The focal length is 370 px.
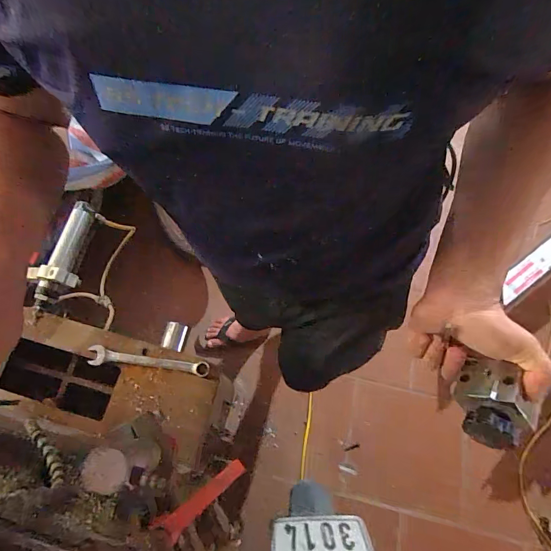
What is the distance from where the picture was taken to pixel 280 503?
3.976 ft

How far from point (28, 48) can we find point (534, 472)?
5.797 ft

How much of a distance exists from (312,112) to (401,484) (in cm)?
144.2

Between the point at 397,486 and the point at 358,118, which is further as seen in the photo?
the point at 397,486

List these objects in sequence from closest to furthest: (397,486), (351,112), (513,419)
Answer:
(351,112) < (513,419) < (397,486)

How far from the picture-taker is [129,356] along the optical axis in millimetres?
589

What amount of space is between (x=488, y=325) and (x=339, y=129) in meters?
0.28

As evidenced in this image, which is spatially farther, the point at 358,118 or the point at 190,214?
the point at 190,214

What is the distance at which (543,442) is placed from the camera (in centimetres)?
139.5

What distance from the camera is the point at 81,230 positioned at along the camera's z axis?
0.61m

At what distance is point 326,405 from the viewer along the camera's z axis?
1372 millimetres

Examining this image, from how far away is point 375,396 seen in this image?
138.9 cm

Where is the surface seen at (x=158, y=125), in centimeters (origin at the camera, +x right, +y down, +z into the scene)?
(-8.1, -10.2, 24.9)

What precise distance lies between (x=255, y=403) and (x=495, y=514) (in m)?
0.90

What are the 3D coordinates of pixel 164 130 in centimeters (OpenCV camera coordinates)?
(-7.8, -9.9, 25.1)

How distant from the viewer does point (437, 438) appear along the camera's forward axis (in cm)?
139.3

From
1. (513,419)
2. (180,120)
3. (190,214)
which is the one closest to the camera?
(180,120)

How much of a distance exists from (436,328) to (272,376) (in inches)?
41.64

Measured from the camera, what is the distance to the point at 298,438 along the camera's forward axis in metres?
1.33

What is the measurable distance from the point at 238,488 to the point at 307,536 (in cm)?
47.0

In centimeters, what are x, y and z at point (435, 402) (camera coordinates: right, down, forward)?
(56.9, 46.7, 139.9)

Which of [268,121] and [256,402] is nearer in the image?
[268,121]

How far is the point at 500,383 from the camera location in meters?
0.40
